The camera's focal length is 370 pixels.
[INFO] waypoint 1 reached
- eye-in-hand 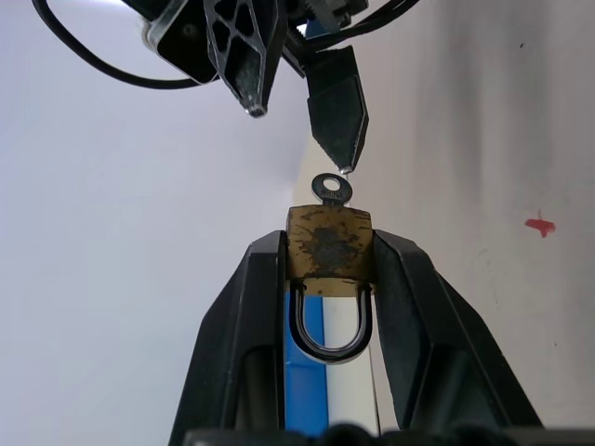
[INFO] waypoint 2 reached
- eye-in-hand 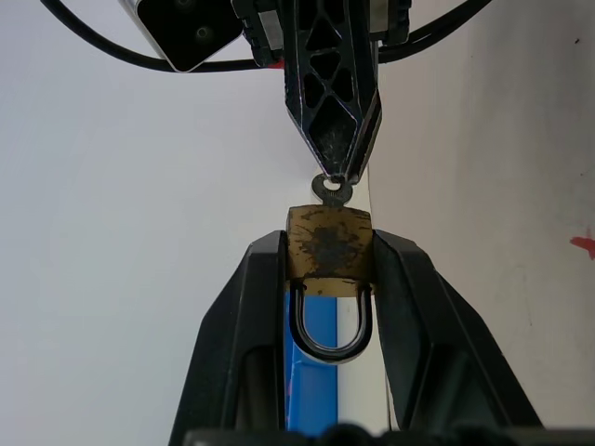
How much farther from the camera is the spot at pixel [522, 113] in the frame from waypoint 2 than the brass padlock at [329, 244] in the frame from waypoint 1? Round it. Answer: 3 inches.
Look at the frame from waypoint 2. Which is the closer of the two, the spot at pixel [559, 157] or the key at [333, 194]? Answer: The key at [333, 194].
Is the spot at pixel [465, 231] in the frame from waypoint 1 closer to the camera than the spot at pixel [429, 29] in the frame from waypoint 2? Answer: No.
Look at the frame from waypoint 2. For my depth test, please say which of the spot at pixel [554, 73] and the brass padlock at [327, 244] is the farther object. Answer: The spot at pixel [554, 73].
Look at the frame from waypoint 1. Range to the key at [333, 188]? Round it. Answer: 5 inches.
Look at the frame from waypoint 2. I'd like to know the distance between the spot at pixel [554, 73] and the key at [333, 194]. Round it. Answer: 5 inches.
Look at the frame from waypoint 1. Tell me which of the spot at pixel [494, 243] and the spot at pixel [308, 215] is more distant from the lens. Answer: The spot at pixel [494, 243].
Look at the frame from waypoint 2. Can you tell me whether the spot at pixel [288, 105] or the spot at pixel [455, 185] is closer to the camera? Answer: The spot at pixel [288, 105].
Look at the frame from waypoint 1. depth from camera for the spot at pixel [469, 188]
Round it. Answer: 7 inches.
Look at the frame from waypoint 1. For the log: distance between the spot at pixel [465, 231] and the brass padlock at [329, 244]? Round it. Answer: 5 inches.
